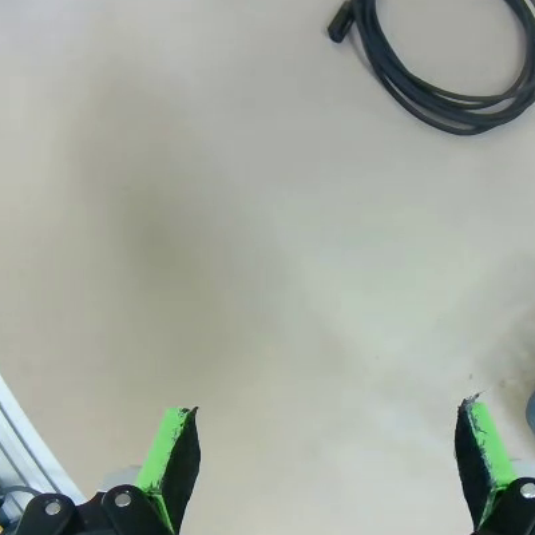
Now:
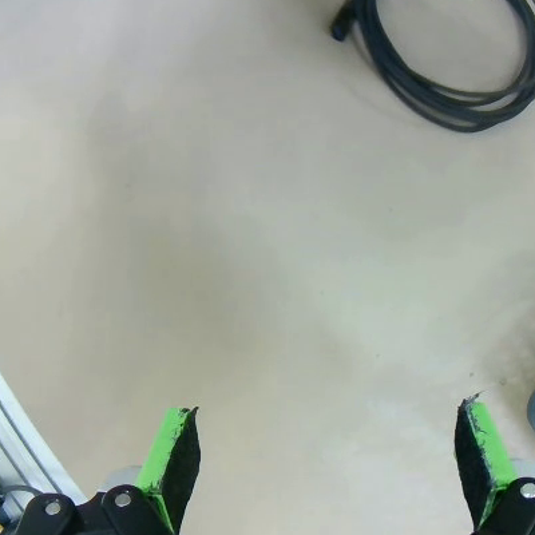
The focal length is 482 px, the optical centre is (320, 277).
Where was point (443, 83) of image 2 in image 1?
[441, 87]
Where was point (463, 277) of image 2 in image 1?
[462, 279]
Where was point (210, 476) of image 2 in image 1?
[210, 475]
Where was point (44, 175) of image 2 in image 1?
[44, 177]
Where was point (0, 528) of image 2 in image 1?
[0, 529]
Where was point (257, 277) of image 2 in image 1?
[256, 279]
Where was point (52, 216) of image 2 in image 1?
[52, 218]
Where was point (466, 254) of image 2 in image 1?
[464, 257]
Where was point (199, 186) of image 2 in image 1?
[199, 188]
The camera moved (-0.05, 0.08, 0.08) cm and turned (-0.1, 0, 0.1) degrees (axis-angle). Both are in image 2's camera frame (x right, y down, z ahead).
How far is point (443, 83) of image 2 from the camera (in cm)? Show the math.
Same point in image 1: (441, 87)
Lens distortion: too large to triangulate
Depth ≈ 33.4 cm
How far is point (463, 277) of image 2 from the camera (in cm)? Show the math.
Same point in image 1: (462, 279)
Lens distortion: small
Corrected for the turn = (462, 279) rotated by (0.1, 0, -0.1) degrees = (462, 278)
Disparity in x = 462 - 463 = -1 px, too small to triangulate
Depth ≈ 32.7 cm
